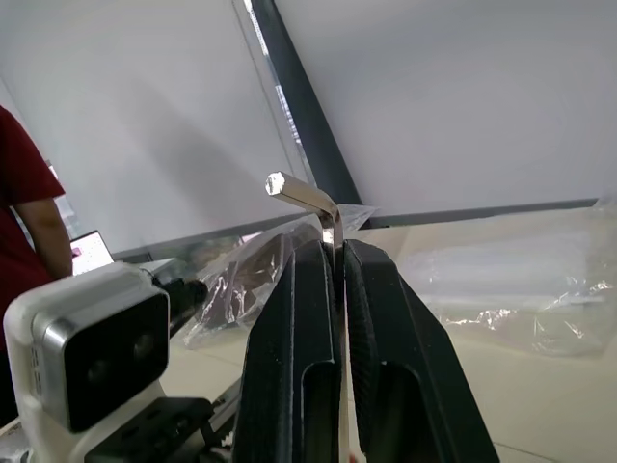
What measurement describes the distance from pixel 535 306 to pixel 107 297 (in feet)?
1.070

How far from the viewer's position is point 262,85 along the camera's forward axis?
0.838 meters

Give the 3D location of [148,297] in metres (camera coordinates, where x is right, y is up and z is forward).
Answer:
(-0.054, -0.023, 0.132)

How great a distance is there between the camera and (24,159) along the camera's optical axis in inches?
34.55

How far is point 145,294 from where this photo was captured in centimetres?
13.2

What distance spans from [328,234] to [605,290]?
0.315m

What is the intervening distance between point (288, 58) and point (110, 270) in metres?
0.787

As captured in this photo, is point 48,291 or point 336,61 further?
point 336,61

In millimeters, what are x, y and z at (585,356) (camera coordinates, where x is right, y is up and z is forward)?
(195, -87, 260)

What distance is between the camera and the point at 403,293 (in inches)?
2.83

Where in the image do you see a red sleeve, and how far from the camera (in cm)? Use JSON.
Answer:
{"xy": [27, 179], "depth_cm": 88.0}

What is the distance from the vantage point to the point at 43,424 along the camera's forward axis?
123 millimetres

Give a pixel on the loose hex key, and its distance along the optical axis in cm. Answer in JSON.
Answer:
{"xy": [310, 197], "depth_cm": 8.6}

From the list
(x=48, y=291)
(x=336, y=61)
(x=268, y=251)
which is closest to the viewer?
(x=48, y=291)

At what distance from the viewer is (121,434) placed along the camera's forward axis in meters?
0.135

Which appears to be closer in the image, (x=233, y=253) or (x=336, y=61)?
(x=233, y=253)

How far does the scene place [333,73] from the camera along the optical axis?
835mm

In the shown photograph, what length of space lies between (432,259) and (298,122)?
0.523 meters

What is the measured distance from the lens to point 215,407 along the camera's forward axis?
0.507 feet
